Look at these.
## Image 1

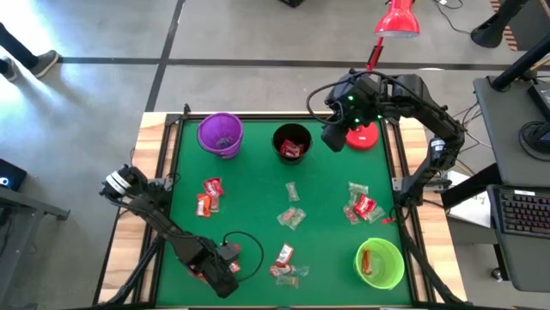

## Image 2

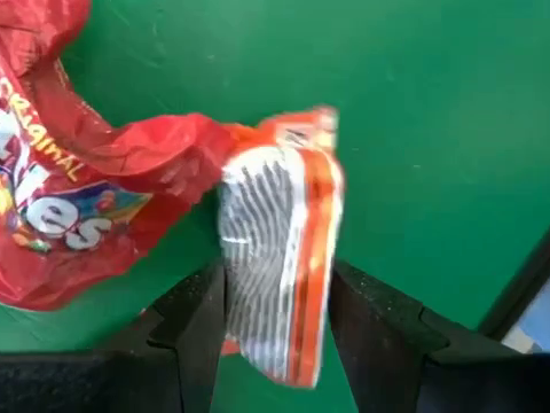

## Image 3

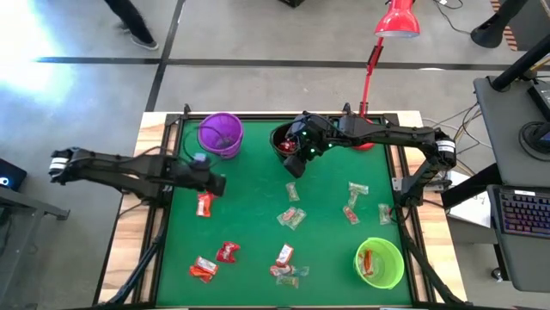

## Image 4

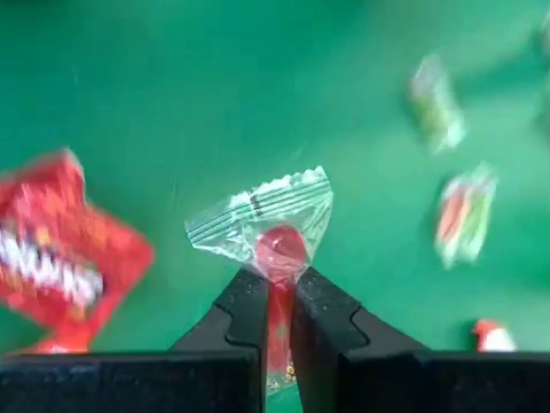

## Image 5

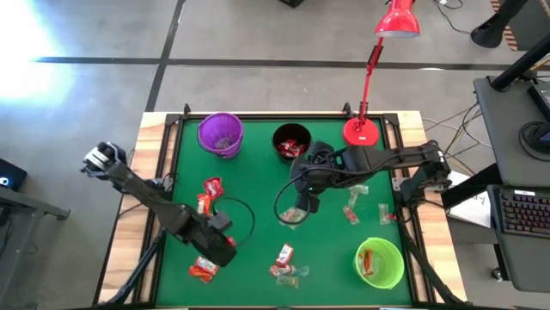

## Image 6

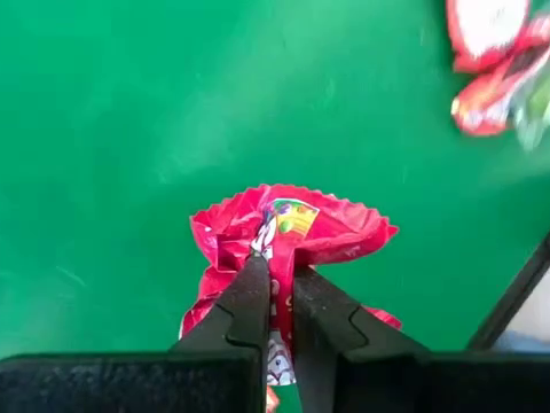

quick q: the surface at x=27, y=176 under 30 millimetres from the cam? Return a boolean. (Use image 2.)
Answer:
False
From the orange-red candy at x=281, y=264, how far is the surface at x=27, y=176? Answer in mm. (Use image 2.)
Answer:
About 58 millimetres.
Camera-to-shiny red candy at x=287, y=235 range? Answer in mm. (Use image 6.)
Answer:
About 98 millimetres.
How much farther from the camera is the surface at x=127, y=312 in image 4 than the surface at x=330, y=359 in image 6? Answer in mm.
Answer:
125 millimetres.
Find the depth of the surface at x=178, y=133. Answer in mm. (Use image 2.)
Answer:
About 80 millimetres.
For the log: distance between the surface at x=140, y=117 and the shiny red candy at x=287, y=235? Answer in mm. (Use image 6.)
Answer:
About 102 millimetres.
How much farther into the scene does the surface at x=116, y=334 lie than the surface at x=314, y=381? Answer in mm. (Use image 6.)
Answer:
About 97 millimetres.
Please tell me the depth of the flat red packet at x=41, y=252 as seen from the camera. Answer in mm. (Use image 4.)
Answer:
About 158 millimetres.
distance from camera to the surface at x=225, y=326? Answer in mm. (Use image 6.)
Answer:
About 65 millimetres.
